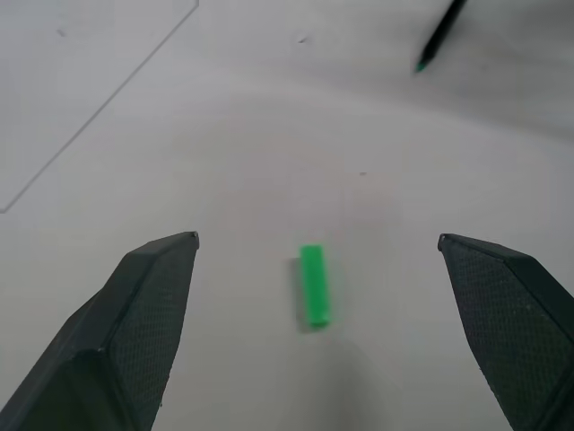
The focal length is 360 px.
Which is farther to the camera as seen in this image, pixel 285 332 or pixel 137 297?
pixel 285 332

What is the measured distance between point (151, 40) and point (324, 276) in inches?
9.07

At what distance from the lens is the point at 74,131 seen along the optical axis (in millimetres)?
217

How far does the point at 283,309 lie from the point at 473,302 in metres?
0.08

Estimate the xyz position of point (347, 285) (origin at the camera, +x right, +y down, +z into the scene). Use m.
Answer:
(0.025, 0.029, 0.148)

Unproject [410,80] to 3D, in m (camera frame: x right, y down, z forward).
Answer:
(0.077, -0.086, 0.222)

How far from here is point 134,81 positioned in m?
0.24

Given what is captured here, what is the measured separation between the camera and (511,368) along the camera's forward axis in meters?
0.07

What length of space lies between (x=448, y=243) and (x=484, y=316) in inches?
0.89

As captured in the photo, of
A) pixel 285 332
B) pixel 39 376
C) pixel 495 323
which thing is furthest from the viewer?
pixel 285 332

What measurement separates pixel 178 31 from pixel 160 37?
0.047 ft

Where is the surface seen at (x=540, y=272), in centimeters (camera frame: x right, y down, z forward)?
(5.0, 1.1, 7.0)

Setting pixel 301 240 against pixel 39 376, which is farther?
pixel 301 240

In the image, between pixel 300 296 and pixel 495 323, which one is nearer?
pixel 495 323

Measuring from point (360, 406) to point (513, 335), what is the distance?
6.1 cm

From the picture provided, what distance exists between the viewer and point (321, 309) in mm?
140

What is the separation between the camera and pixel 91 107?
0.23 meters

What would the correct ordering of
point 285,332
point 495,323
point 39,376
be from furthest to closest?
point 285,332 > point 495,323 > point 39,376

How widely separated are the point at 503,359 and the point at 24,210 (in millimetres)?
222

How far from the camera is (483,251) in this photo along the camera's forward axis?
0.08 metres

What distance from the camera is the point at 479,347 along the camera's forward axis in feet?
0.27

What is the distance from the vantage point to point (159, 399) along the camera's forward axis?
0.07 m

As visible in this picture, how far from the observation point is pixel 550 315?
6.1cm
